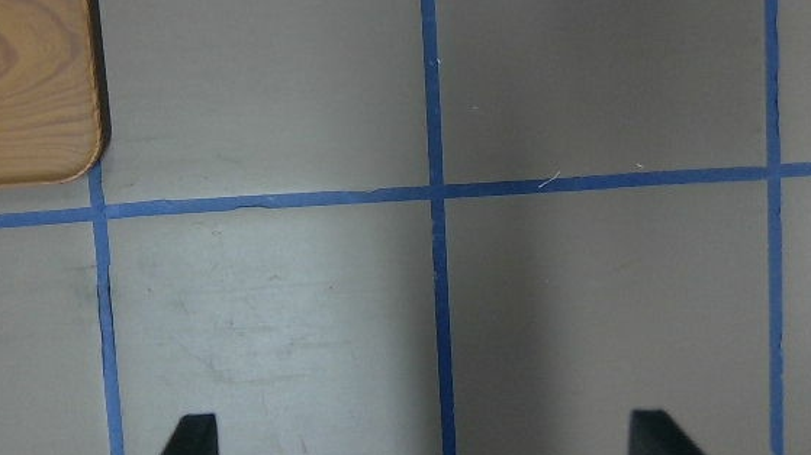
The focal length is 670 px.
Looking at this frame, should the TCP go left to align with the tray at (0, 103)? Answer yes or no. Yes.
